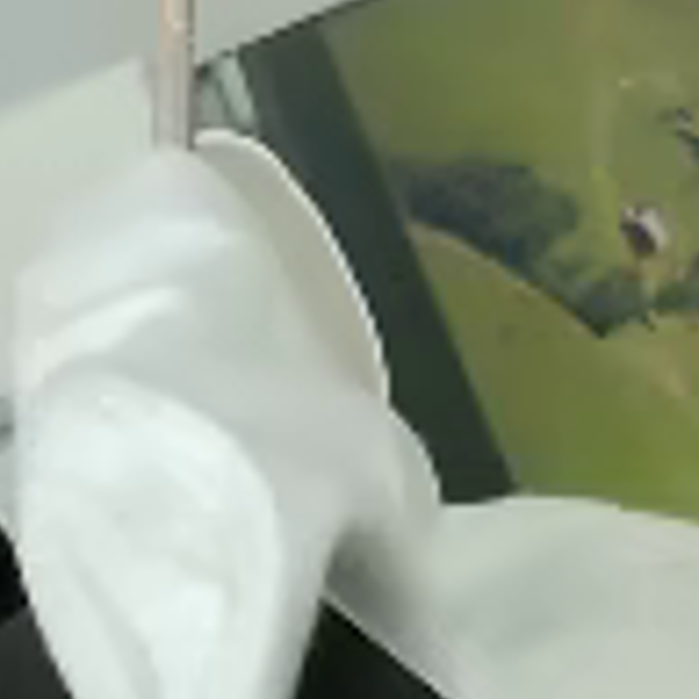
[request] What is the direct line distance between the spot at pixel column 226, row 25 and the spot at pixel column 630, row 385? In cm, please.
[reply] Around 50.6 centimetres, point to point.
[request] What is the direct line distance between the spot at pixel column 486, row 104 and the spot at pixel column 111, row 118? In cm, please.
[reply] Around 26.8 centimetres, point to point.
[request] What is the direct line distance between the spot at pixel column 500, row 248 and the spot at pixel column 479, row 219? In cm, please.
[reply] Around 3.1 centimetres, point to point.
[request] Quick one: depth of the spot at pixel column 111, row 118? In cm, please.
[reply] Roughly 106.1 centimetres from the viewpoint.
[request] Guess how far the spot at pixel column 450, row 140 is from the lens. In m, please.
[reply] It's 0.905 metres away.
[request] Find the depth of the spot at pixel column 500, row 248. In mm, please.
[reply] Its depth is about 817 millimetres.
